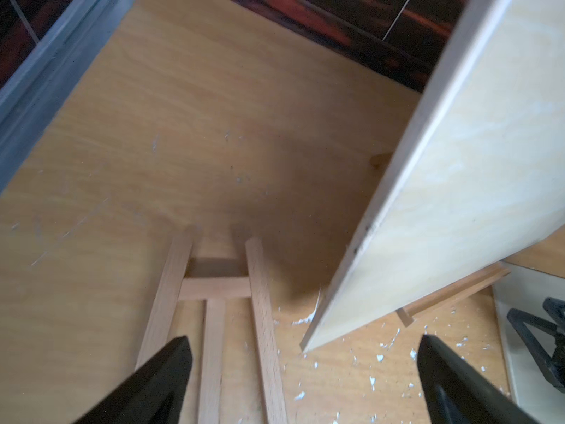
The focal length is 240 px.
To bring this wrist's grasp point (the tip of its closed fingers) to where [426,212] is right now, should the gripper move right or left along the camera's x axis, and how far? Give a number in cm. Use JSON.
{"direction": "right", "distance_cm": 6.0}

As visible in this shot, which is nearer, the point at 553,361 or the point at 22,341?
the point at 22,341

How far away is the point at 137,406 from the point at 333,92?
0.453 meters

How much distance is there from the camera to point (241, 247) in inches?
11.20

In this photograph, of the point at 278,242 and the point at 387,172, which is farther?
the point at 278,242

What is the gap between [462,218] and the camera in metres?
0.135

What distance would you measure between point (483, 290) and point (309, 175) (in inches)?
12.90

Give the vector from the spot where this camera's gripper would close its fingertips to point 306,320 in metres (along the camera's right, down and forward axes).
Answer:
(0.022, 0.067, 0.179)

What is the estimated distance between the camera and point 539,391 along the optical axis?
0.316 m

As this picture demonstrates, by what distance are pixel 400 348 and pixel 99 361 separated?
321 millimetres

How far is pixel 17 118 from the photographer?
31.6 centimetres

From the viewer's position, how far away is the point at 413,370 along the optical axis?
0.936ft

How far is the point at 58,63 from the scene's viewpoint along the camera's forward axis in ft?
1.176

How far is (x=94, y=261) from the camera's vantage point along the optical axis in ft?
0.800

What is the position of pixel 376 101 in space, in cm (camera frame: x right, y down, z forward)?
(18.3, -19.9, 44.7)

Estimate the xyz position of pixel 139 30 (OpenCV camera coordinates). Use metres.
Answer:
(-0.201, -0.241, 0.355)

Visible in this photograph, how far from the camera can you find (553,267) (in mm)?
421

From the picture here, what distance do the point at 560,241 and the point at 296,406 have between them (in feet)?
2.051

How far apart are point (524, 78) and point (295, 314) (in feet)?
0.856

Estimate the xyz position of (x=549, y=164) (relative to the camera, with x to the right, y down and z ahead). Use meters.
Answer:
(0.159, -0.027, 0.130)

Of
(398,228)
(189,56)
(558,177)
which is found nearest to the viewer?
(398,228)

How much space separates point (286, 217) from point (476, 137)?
243 millimetres

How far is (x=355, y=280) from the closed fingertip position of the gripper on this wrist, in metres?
0.052

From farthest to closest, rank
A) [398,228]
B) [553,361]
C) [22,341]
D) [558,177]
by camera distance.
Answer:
[553,361]
[22,341]
[558,177]
[398,228]

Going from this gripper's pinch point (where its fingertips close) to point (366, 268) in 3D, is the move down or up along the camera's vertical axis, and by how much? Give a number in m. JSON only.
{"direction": "up", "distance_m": 0.023}

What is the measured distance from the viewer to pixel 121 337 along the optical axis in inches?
8.96
